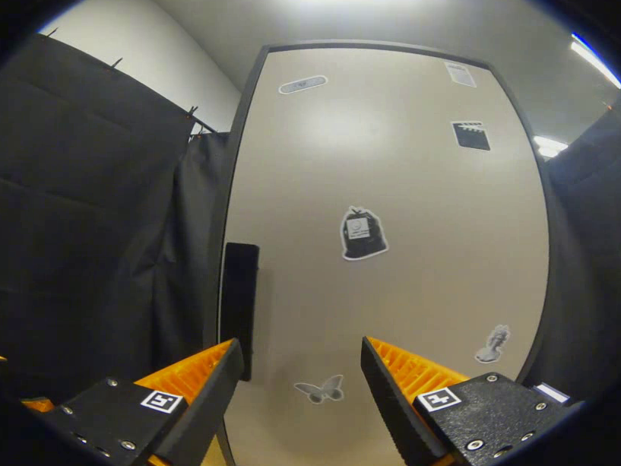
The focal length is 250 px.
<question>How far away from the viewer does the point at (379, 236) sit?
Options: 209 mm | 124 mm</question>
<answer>209 mm</answer>
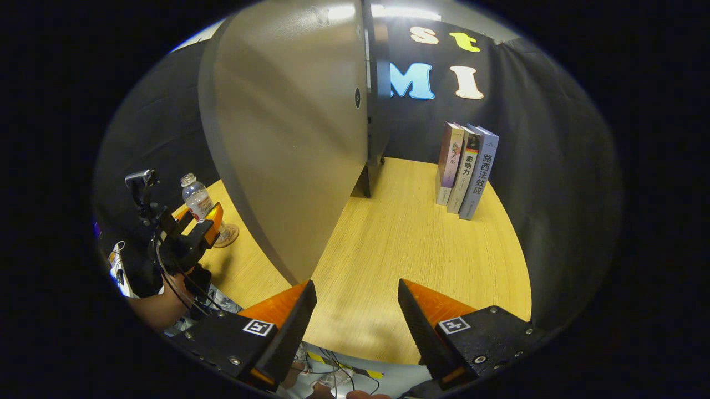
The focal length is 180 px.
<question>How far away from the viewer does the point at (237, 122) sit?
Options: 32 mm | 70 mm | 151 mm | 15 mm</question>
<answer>70 mm</answer>
